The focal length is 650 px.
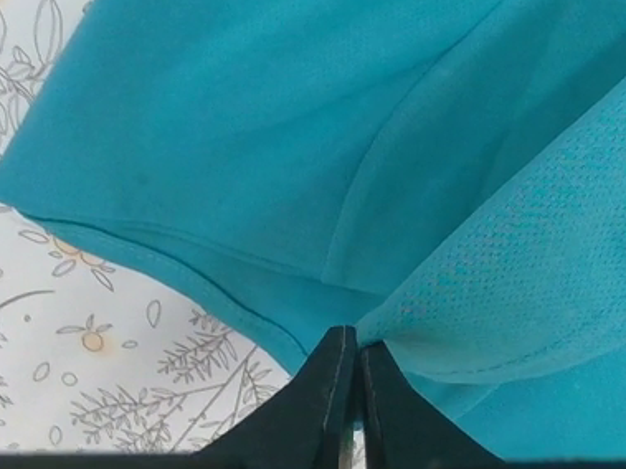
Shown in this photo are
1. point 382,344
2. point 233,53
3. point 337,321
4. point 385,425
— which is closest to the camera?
point 385,425

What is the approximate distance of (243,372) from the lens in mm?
240

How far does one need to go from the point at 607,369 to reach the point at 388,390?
12.2cm

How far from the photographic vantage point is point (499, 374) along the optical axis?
0.145 m

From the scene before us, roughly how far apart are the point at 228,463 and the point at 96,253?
203 mm

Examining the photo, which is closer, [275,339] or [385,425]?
[385,425]

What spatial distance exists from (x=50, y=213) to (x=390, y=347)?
131 mm

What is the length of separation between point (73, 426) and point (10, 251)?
0.078 m

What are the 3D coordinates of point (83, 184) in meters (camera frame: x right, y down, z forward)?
(-0.072, -0.016, 0.210)

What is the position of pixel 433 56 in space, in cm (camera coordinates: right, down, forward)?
(3.4, -4.9, 18.0)

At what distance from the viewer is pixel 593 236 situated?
132 mm

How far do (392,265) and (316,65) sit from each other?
64 millimetres

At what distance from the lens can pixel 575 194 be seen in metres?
0.128

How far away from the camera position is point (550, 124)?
0.179 m

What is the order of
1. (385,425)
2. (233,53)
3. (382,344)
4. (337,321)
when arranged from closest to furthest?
(385,425) → (382,344) → (233,53) → (337,321)

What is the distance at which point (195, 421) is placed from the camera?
10.00 inches

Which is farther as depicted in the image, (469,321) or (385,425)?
(469,321)

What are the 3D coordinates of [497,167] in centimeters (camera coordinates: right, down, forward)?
(5.4, -1.9, 18.6)

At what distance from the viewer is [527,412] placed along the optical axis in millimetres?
207

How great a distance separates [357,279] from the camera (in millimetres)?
205

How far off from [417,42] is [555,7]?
3.7 centimetres

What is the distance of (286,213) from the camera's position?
0.204 m
